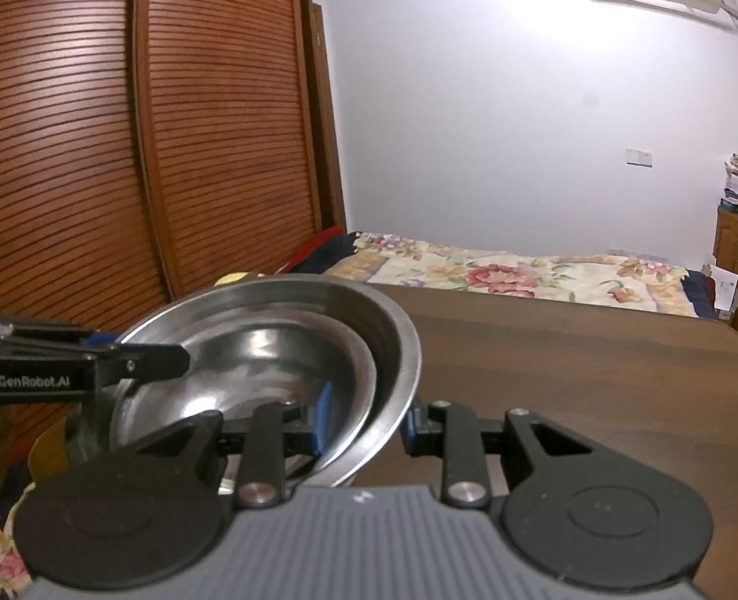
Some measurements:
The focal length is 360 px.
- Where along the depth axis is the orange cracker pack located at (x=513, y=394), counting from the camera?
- not found
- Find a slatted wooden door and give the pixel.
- (x=121, y=156)
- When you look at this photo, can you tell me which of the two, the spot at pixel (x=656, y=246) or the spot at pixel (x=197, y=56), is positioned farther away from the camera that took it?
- the spot at pixel (x=656, y=246)
